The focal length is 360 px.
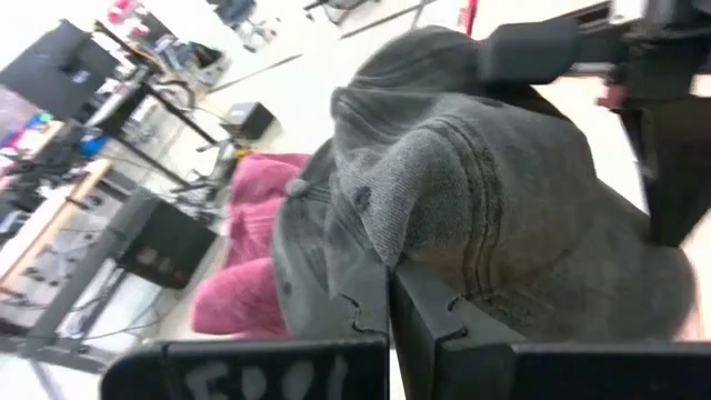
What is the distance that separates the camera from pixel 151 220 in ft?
8.029

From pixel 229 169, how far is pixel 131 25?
259.0 centimetres

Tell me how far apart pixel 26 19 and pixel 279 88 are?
2.440 meters

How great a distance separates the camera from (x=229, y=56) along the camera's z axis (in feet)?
16.930

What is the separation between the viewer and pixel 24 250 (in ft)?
7.325

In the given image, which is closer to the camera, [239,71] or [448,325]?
[448,325]

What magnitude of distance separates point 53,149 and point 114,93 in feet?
2.426

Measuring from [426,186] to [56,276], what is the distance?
544.7cm

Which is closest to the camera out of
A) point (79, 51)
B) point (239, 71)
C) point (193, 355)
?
point (193, 355)

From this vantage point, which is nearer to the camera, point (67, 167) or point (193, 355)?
point (193, 355)

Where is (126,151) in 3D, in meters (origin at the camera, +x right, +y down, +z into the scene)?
(-2.023, -0.454, 3.107)

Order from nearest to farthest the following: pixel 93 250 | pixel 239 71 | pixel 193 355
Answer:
pixel 193 355, pixel 93 250, pixel 239 71

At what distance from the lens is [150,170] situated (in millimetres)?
3514

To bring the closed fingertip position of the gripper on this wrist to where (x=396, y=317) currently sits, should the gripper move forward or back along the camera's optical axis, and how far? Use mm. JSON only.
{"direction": "back", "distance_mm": 21}

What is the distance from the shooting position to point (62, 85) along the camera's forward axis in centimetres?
259.8

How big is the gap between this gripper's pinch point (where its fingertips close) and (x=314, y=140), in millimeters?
2618

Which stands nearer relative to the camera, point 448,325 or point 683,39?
point 448,325

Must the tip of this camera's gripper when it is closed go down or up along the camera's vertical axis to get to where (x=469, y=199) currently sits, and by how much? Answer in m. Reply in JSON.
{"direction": "up", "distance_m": 0.020}

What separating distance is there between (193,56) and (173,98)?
192.3 centimetres

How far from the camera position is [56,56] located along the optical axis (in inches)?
101.81

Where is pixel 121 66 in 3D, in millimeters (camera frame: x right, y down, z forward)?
(-1986, -1155, 2988)

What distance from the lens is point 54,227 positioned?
7.624 ft

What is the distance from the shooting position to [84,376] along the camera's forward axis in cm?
262.1

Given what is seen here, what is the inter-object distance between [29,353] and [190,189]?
1548 millimetres

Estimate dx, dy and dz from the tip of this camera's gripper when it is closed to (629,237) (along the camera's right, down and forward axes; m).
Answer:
(0.115, -0.004, 0.055)

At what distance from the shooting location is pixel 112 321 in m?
2.773

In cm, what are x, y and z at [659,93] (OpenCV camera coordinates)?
(12.5, -4.6, 14.8)
